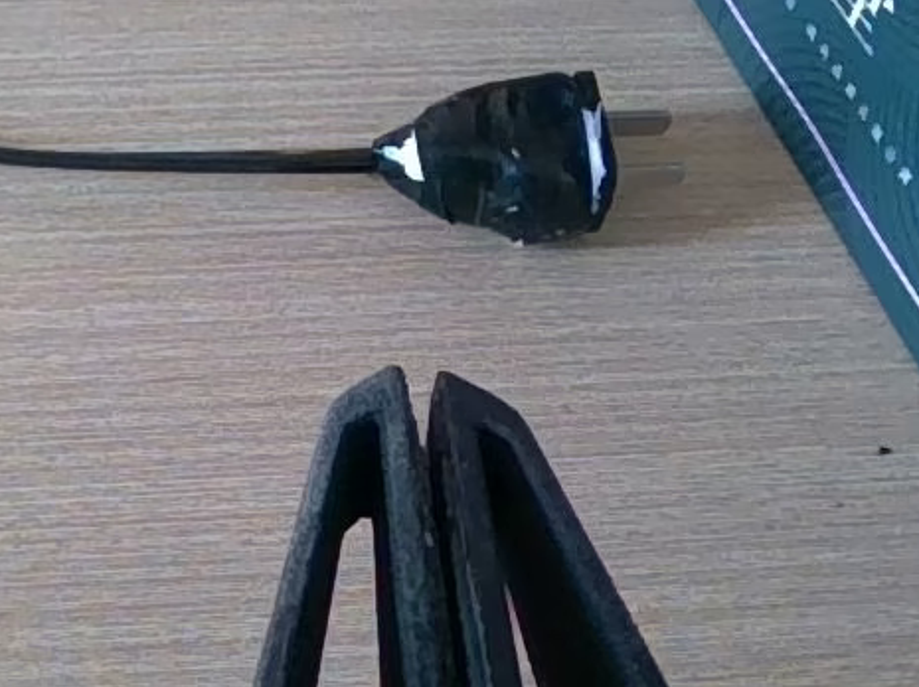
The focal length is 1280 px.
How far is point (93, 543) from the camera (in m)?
0.217
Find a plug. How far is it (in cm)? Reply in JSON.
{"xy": [506, 154], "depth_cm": 23.0}
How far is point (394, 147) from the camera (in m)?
0.238
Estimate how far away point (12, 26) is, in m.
0.262
